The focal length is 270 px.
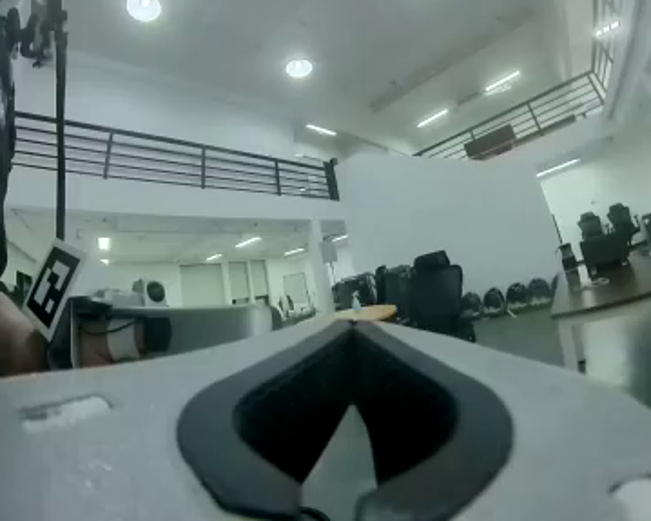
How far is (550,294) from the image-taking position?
346.4 centimetres

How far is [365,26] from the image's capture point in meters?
3.577

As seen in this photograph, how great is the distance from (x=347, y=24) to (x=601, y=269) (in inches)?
195.48

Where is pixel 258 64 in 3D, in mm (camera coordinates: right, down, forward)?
(-1396, -3614, 4261)

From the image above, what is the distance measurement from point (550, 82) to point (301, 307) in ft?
24.688

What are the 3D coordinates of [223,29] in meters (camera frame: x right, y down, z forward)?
(-1.864, -3.702, 3.415)

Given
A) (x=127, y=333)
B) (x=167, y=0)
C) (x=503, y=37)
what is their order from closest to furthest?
(x=127, y=333) < (x=167, y=0) < (x=503, y=37)

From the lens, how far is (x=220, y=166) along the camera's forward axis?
4.683 m

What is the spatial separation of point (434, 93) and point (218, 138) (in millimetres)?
4952

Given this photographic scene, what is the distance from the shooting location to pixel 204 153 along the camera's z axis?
4.429 m

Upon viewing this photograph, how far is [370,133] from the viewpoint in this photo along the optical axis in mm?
6287

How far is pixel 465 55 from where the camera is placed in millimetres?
4166

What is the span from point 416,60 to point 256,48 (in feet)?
10.681

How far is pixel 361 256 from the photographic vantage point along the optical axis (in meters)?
5.701

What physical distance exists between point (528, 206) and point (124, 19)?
7.487 m

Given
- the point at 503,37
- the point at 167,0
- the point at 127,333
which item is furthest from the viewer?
the point at 503,37

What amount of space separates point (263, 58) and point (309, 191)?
2.897 metres

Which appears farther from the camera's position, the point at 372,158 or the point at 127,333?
the point at 372,158

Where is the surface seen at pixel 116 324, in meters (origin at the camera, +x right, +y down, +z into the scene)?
(-0.113, 0.040, 0.138)

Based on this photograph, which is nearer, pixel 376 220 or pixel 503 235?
pixel 503 235

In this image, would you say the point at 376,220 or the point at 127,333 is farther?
the point at 376,220

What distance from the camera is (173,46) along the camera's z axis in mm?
3529

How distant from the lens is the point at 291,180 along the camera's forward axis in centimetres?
563.6
